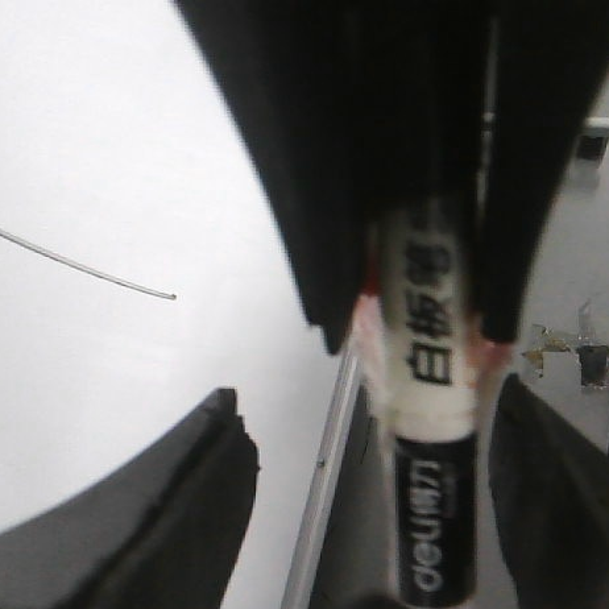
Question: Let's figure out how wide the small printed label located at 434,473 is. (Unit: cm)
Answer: The small printed label located at 434,473: about 1.2 centimetres.

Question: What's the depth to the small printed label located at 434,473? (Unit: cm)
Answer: About 9.0 centimetres from the camera.

